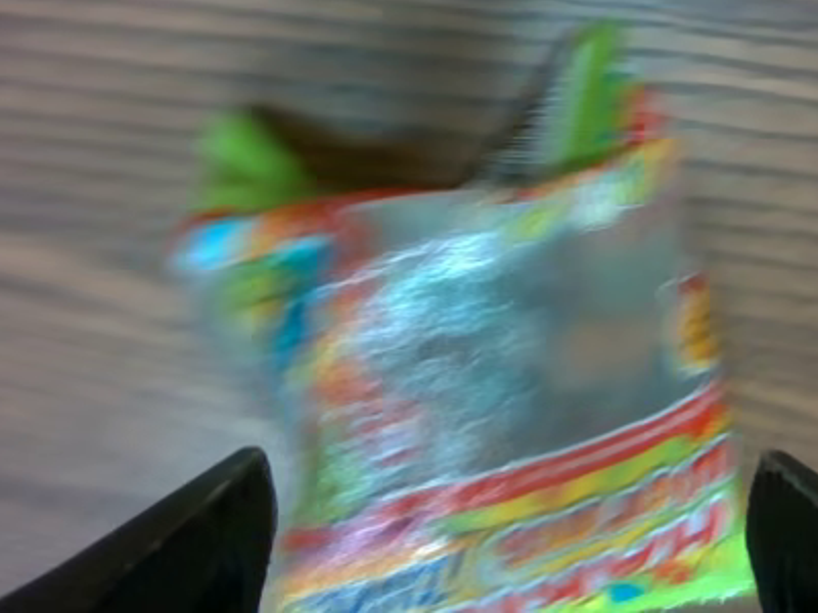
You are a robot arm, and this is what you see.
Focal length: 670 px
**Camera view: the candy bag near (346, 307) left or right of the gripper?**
Left.

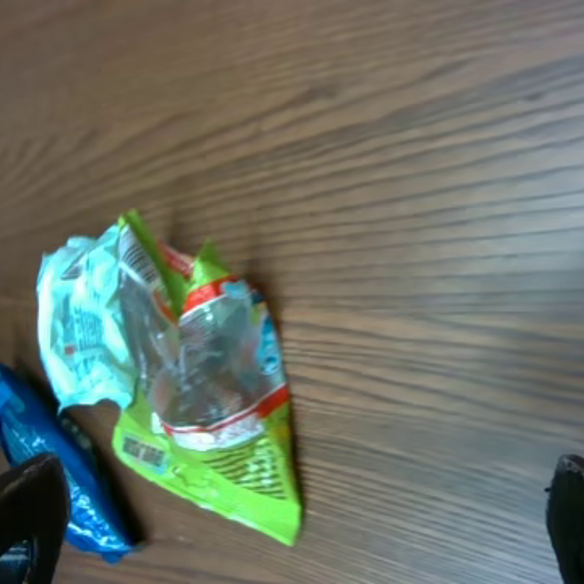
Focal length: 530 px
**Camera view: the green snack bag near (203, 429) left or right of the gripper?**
Left.

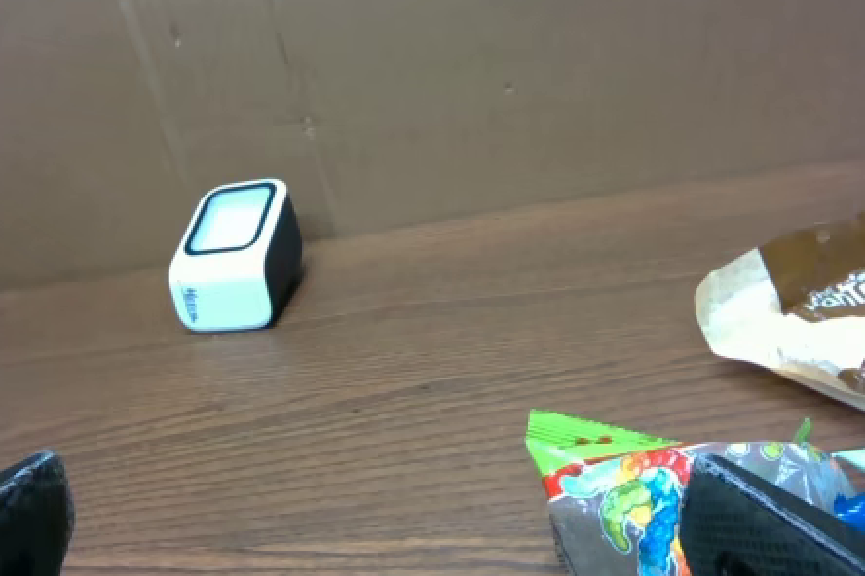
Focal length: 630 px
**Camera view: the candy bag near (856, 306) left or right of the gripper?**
Right.

